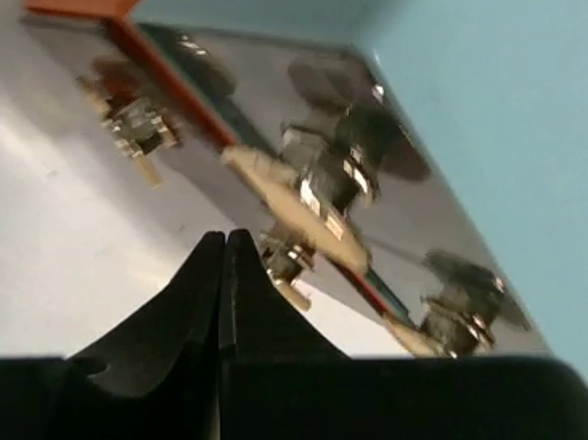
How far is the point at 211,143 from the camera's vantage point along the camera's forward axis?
6.70 inches

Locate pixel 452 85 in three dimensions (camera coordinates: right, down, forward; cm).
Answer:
(2.4, -2.1, 9.7)

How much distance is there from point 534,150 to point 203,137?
8.5 centimetres

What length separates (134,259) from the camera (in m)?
0.243

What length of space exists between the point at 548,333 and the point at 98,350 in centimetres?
10.7

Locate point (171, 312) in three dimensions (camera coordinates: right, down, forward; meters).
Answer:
(-0.018, 0.014, 0.095)

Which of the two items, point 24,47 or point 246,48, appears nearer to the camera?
point 246,48

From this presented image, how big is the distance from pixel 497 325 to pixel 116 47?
0.117 m

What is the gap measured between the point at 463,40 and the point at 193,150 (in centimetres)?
11.1

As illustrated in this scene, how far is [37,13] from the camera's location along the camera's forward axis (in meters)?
0.171

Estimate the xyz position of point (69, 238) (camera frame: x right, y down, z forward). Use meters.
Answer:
(-0.080, 0.007, 0.222)

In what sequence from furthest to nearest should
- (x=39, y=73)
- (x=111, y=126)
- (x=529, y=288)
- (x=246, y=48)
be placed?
(x=39, y=73), (x=111, y=126), (x=529, y=288), (x=246, y=48)

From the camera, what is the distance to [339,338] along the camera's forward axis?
345 millimetres

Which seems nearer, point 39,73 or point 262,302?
point 262,302

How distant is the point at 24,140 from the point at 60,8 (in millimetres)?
60

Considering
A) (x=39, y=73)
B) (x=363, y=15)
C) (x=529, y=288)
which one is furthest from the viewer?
(x=39, y=73)

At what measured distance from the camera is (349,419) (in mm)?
33

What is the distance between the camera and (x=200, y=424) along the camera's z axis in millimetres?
47

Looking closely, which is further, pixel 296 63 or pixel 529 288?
pixel 529 288

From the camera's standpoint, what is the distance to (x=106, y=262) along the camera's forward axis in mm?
236

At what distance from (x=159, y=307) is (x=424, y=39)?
0.182 feet

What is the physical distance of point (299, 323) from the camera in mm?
91

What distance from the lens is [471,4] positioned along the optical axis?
0.094 m
